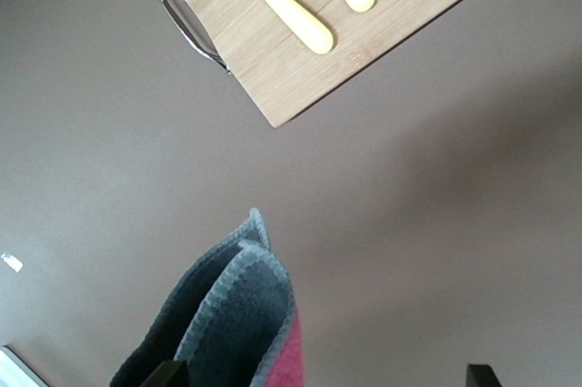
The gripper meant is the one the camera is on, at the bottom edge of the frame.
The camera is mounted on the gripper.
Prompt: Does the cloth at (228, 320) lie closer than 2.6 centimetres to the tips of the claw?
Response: No

